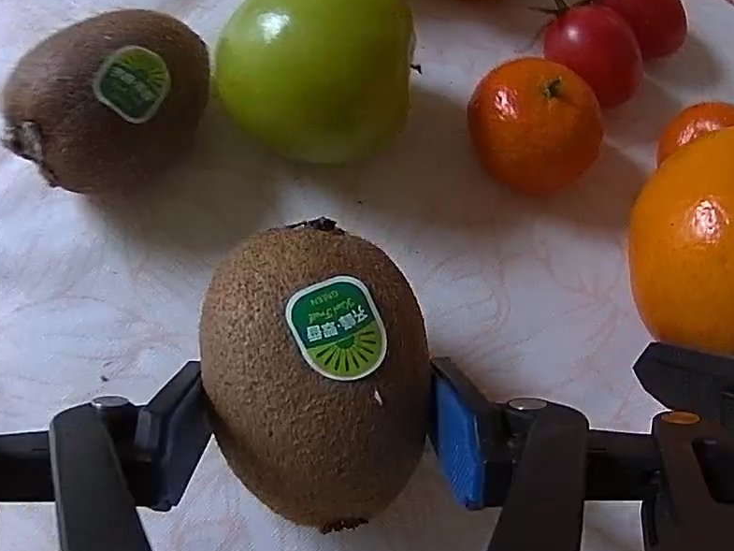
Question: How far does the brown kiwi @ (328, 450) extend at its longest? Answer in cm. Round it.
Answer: 6cm.

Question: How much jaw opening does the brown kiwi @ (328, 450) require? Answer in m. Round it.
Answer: Maybe 0.04m.

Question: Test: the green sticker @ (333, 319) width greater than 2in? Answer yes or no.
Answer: No.

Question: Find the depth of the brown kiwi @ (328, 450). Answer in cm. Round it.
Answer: Somewhere near 12cm.

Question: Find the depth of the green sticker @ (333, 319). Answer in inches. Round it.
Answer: The green sticker @ (333, 319) sits about 5in away.

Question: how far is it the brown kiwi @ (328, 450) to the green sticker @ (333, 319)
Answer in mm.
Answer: About 25mm.

